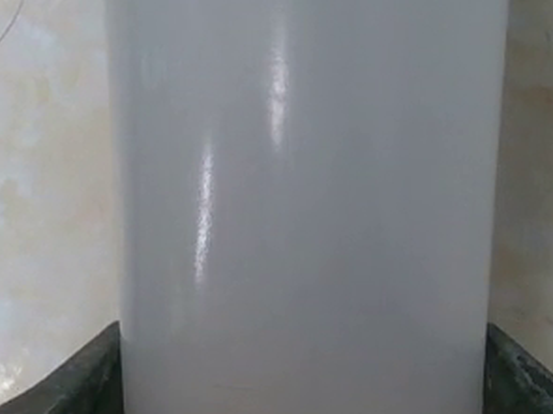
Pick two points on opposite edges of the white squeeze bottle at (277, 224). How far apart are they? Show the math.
Real size ~ 5.2 cm
Edges: (126, 224), (490, 224)
Apparent size = 490 - 126 = 364 px
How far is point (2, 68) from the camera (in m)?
0.169
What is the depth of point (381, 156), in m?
0.104
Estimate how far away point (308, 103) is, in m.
0.101
